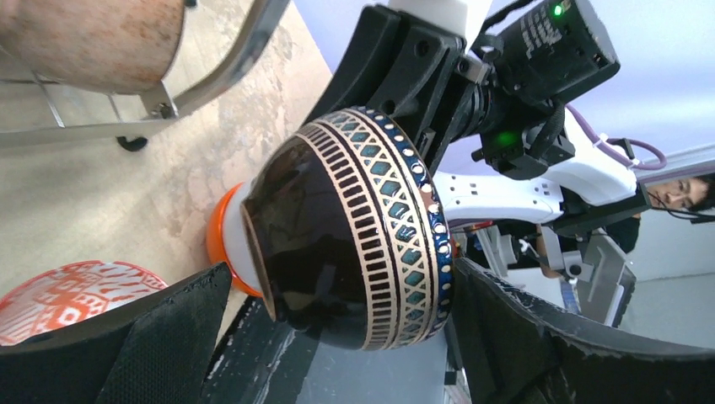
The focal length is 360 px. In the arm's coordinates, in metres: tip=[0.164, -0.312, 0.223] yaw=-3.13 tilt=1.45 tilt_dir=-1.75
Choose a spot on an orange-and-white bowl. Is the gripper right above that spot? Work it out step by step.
Orange-and-white bowl: at (77, 290)
Spot straight below the gripper: (344, 266)
Gap right in the picture ≈ -0.021 m
Gap up in the picture ≈ 0.015 m (measured in the arm's xy plane; from this camera angle, the point appears below the landing spot)
Picture right, in the arm's axes = (cos(yaw), sin(yaw)) = (cos(-3.13), sin(-3.13)) = (-1.000, -0.012)
Picture up, in the arm's axes = (-sin(yaw), cos(yaw)) = (0.012, -1.000)
Move = gap right * picture right + gap up * picture up = -0.021 * (-1.000, -0.012) + 0.015 * (0.012, -1.000) = (0.021, -0.015) m
Goal = tip + move = (0.164, -0.312) + (0.021, -0.015) = (0.185, -0.327) m
Length of the move = sqrt(0.021^2 + (-0.015)^2) = 0.026 m
Lined up (within 0.02 m)? 0.026 >= 0.02, so no
